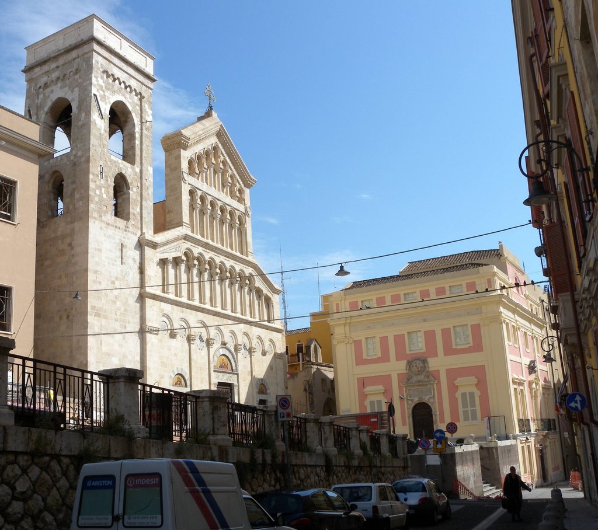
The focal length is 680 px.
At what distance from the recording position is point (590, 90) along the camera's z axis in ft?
31.9

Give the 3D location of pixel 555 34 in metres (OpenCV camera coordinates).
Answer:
(5.38, -4.84, 14.34)

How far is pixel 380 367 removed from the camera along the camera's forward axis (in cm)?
4797

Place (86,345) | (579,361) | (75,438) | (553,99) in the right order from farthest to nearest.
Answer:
(86,345) > (579,361) > (553,99) > (75,438)

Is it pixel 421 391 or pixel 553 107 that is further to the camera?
pixel 421 391

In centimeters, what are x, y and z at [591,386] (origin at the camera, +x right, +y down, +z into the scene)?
(768, 319, 1792)

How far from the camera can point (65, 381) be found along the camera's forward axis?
1120 cm

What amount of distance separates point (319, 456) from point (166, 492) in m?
13.6

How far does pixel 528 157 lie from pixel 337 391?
85.1 feet

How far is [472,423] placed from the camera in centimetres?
4428

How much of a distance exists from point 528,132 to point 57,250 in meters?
20.7

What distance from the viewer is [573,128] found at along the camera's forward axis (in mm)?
12523

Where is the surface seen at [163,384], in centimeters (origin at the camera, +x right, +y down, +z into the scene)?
(-643, 570, 3247)

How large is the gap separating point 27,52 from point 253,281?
17597mm

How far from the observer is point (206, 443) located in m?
14.7

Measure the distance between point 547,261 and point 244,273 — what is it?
21.9 m

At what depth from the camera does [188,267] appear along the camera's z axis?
1428 inches

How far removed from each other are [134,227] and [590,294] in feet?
80.7

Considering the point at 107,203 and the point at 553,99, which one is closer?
the point at 553,99

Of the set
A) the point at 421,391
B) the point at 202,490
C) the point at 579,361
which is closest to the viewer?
the point at 202,490

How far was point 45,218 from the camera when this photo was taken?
1256 inches

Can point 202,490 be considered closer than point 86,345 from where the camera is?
Yes

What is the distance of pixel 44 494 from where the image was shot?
1010 centimetres
